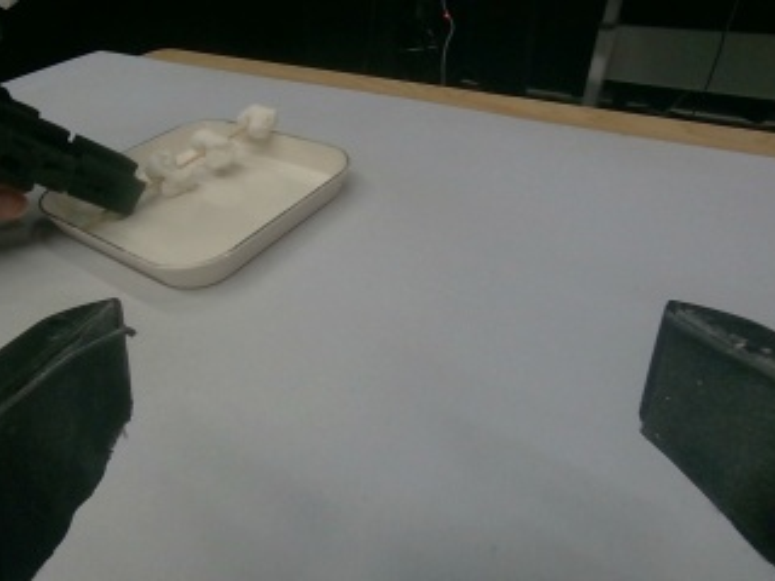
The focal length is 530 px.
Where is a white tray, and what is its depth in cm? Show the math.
Position in the image: (190, 236)
Endpoints: (95, 247), (343, 179)
Size in pixels = sqrt((343 - 95)^2 + (247 - 179)^2) = 257 px
Actual size ≈ 14.4 cm
Depth = focal length * actual size / size in pixels = 530 * 14.4 / 257 = 29.7 cm
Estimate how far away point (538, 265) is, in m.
0.263
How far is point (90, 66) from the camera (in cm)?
60.1
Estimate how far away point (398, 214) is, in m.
0.309
